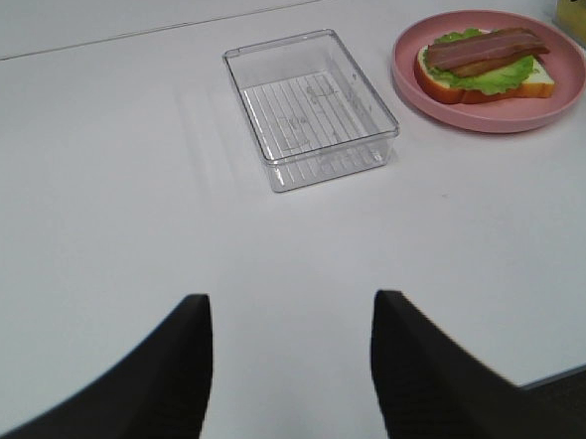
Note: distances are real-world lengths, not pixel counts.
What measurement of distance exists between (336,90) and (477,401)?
528 millimetres

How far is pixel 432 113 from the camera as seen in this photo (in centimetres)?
52.2

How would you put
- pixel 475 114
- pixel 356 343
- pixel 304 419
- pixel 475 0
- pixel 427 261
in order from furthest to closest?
1. pixel 475 0
2. pixel 475 114
3. pixel 427 261
4. pixel 356 343
5. pixel 304 419

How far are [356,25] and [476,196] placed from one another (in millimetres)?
322

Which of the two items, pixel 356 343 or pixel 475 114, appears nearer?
pixel 356 343

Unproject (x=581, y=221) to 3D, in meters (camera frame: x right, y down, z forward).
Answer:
(0.255, 0.002, 0.440)

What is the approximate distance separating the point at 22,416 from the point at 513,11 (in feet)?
2.349

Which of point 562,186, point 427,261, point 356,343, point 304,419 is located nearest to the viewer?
point 304,419

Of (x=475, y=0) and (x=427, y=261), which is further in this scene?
(x=475, y=0)

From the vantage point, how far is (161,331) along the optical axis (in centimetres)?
9.7

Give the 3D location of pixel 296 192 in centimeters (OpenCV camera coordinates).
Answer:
(0.3, -2.7, 47.6)

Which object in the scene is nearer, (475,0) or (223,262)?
(223,262)

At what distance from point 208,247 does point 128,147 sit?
167 mm

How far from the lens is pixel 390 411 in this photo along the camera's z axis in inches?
4.21

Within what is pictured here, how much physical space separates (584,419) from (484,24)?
18.25 inches

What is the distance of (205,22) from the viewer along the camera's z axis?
2.223 ft

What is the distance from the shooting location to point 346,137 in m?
0.521

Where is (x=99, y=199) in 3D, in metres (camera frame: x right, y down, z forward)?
(-0.189, -0.020, 0.479)

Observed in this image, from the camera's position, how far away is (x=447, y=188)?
0.471 meters

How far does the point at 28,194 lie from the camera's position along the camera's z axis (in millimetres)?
488

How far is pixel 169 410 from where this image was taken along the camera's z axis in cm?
8.5

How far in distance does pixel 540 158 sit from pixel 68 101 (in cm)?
52.5

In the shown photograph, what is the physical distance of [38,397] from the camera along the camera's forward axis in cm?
36.2
